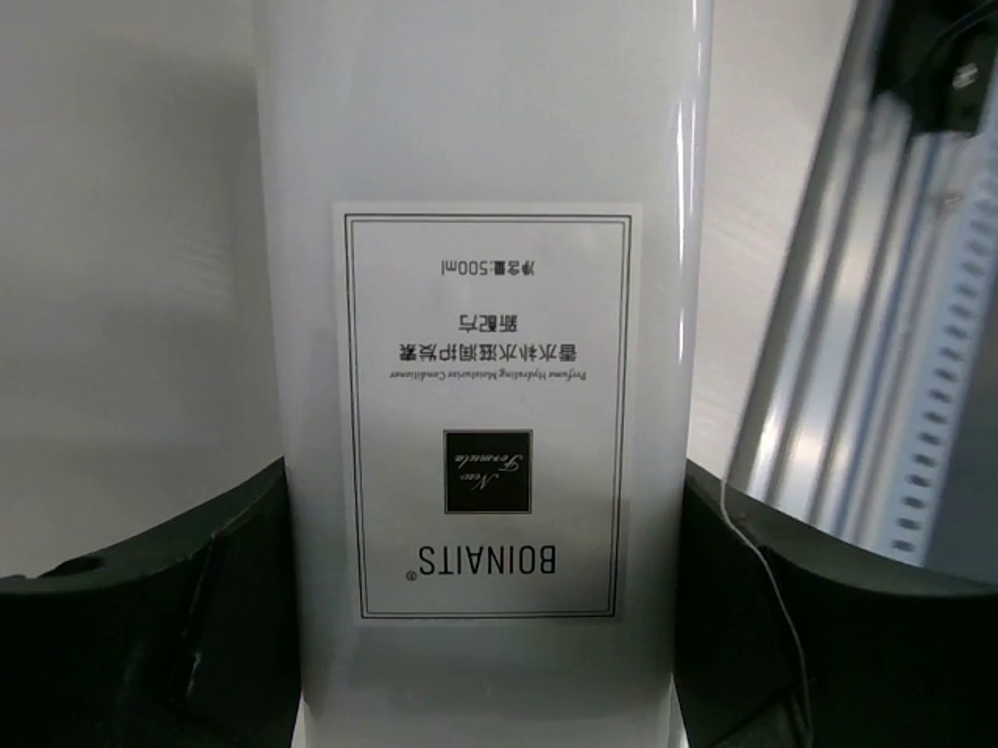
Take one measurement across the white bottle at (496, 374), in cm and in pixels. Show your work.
Actual size ≈ 7.2 cm
Endpoints: (279, 374), (690, 374)
Size in the image = 690 − 279 = 411 px
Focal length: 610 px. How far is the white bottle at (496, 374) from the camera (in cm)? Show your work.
Depth = focal length × actual size ÷ size in the image = 610 × 7.2 ÷ 411 = 10.7 cm
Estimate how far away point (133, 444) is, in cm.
15.5
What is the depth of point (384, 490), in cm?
10.8
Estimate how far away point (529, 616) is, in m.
0.112
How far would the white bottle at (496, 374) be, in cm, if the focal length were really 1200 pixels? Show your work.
Depth = focal length × actual size ÷ size in the image = 1200 × 7.2 ÷ 411 = 21.0 cm
